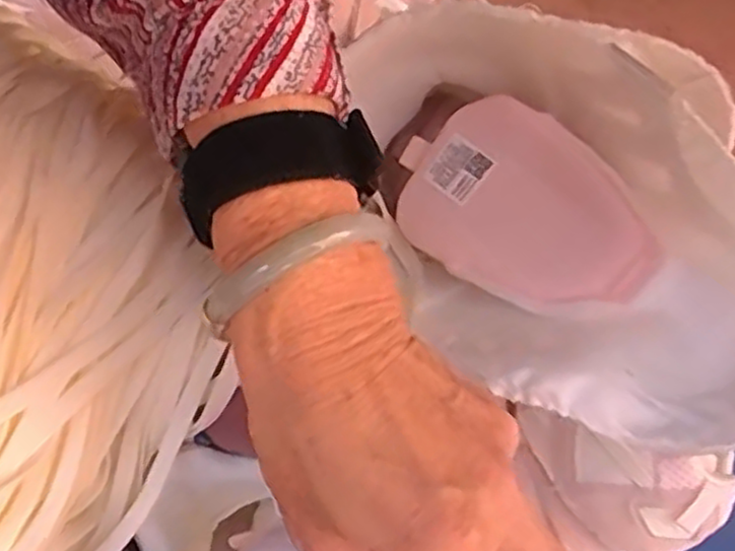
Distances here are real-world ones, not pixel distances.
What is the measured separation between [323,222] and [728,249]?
0.469 ft

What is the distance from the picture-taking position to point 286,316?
21.2 centimetres

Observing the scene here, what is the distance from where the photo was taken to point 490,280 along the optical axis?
0.316 m

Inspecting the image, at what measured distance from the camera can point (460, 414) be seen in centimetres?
22.3

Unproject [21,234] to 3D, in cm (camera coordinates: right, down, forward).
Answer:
(-13.3, -1.6, 27.3)

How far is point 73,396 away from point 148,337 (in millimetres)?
37

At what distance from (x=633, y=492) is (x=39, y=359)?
1.145ft

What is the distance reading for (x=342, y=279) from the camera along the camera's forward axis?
0.221 meters

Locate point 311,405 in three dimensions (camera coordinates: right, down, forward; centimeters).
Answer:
(-1.7, 3.8, 21.1)

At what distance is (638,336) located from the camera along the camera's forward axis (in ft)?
0.918

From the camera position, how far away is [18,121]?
0.292 m

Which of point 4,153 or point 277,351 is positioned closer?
point 277,351

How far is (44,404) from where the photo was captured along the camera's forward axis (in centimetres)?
26.7

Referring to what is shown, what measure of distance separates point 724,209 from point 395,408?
0.435ft

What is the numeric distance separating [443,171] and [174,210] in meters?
0.122

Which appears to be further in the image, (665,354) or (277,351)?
(665,354)

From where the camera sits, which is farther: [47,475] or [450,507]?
[47,475]

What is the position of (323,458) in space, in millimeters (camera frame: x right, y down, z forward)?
(-13, 53, 208)

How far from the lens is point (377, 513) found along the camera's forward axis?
20.6 centimetres

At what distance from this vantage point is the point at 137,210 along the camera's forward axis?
0.968 ft
